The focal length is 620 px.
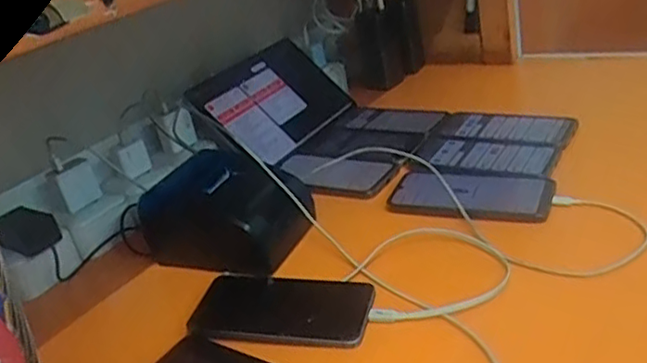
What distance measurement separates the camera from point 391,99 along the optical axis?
3.910 ft

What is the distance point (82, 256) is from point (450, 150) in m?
0.449

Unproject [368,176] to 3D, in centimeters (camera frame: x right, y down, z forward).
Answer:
(5.5, -0.6, 76.1)

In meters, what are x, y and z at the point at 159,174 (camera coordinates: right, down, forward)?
(-0.209, -0.009, 0.795)

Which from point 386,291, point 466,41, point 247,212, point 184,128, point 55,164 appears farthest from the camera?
point 466,41

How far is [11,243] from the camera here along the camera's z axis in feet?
2.171

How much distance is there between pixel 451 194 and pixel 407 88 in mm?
501

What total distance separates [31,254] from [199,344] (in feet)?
0.827

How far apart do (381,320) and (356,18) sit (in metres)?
0.609

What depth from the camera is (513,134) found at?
770mm

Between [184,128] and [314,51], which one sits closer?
[184,128]

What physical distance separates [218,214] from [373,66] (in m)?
0.543

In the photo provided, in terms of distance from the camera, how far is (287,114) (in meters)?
0.891

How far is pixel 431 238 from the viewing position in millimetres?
620

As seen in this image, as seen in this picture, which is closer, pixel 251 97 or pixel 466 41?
pixel 251 97

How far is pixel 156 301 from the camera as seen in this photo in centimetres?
66.8

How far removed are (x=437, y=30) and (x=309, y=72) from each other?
24.7 centimetres

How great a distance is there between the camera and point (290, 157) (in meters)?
0.844

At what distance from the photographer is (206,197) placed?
631 mm

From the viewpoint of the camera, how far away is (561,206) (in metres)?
0.624

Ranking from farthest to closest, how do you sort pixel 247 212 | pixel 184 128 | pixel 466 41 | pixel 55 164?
pixel 466 41 → pixel 184 128 → pixel 55 164 → pixel 247 212

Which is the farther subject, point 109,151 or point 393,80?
point 393,80

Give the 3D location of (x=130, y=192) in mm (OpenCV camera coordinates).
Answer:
(-231, 13, 744)
